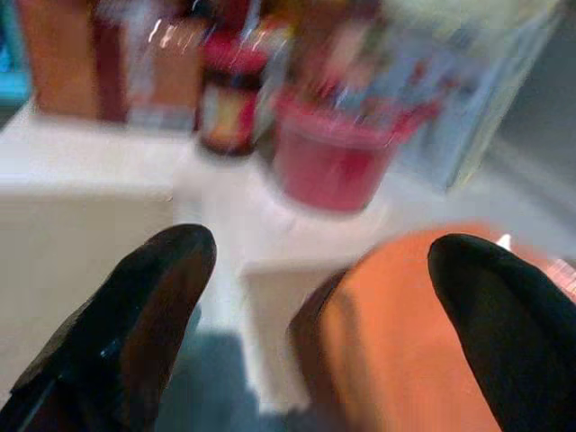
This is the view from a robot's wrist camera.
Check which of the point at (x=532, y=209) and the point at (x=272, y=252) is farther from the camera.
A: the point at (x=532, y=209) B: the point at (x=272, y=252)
A

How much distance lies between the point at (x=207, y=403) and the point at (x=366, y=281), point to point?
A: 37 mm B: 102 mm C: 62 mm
B

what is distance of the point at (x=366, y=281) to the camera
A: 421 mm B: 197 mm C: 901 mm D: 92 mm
B

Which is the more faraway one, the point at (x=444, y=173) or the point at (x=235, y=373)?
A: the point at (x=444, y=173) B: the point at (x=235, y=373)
A

